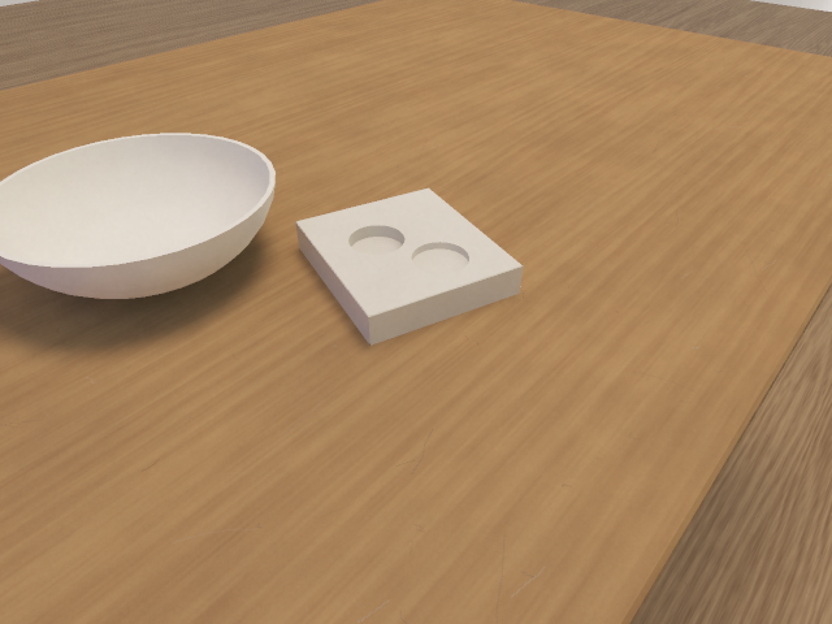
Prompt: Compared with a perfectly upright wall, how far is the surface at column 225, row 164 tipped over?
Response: 26 deg

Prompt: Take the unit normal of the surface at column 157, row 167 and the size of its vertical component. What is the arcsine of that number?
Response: 32 deg

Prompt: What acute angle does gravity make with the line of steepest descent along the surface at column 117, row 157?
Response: 22 deg

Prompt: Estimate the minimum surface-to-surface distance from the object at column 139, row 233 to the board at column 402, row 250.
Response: 18 mm

